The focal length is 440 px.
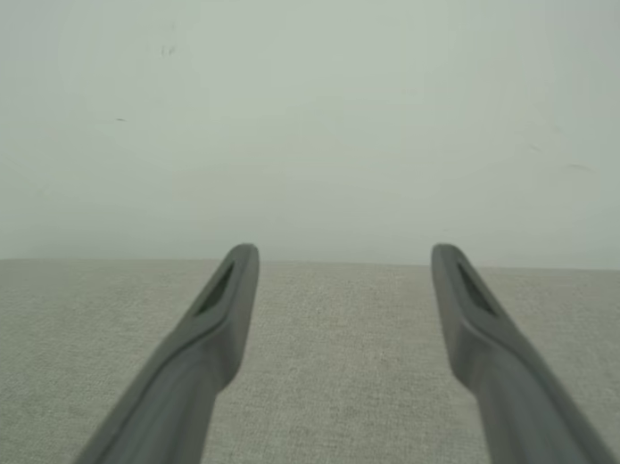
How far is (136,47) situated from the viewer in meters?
0.644

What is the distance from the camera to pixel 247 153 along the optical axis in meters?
0.658

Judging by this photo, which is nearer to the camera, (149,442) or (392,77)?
(149,442)

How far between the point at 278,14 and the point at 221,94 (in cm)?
13.7

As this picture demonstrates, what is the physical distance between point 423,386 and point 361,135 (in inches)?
15.43

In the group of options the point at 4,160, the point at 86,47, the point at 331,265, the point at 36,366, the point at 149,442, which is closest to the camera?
the point at 149,442

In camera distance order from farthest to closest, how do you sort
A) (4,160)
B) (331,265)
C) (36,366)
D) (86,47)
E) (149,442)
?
1. (4,160)
2. (86,47)
3. (331,265)
4. (36,366)
5. (149,442)

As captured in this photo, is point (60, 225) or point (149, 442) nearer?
point (149, 442)

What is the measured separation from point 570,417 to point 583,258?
2.041ft

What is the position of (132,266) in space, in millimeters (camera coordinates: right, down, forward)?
(-221, 44, 561)

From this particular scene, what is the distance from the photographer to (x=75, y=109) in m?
0.710

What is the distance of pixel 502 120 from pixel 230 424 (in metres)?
0.481

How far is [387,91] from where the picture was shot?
1.878 ft

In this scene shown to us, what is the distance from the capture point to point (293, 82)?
1.973 feet

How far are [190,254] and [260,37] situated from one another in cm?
36.7

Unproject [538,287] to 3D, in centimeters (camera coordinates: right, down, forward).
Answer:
(22.2, 5.4, 40.6)

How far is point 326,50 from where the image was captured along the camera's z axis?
57.4 centimetres

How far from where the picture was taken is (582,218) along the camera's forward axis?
561 mm

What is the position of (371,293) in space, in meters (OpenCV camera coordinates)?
(0.061, 0.060, 0.422)

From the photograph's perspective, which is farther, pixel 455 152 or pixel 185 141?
pixel 185 141

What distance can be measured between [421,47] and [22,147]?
67.3 centimetres

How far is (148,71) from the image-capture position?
0.652m

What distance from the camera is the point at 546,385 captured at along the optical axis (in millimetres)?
66
